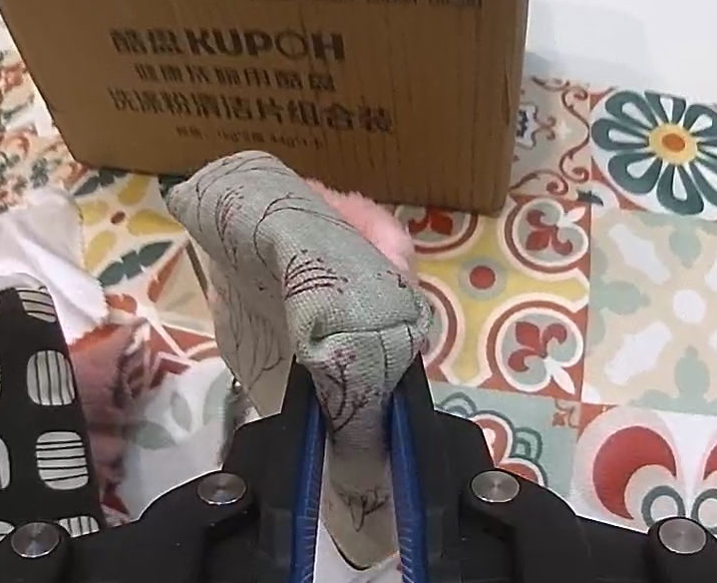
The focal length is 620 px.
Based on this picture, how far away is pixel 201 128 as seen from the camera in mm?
262

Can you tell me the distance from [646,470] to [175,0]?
24.5 cm

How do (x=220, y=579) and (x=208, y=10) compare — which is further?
(x=208, y=10)

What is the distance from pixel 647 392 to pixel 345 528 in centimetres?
14.1

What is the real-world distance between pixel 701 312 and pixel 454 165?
0.124 meters

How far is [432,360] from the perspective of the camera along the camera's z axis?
0.775 ft

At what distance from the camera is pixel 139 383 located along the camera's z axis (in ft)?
0.793

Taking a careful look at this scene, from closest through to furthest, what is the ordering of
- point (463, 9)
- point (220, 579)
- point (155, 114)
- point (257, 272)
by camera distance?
point (220, 579)
point (257, 272)
point (463, 9)
point (155, 114)

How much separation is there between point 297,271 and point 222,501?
0.045 m

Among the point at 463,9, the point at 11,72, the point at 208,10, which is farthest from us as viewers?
the point at 11,72

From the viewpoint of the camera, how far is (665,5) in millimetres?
357

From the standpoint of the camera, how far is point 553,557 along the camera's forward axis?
6.7 cm

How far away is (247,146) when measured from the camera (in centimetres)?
26.7

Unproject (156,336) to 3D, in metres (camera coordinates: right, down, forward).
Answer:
(-0.086, 0.021, 0.254)

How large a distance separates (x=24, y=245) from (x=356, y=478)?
23.0 centimetres

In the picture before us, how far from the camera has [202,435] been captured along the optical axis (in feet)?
0.744

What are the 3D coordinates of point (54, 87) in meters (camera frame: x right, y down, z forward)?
(-0.149, -0.096, 0.262)

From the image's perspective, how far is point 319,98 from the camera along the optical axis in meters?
0.230

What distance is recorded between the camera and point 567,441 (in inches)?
8.31

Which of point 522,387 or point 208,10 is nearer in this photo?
point 208,10

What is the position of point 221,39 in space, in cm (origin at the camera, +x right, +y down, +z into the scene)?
(-5.2, -9.4, 21.5)

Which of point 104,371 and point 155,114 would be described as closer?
point 104,371

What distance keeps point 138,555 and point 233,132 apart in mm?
219
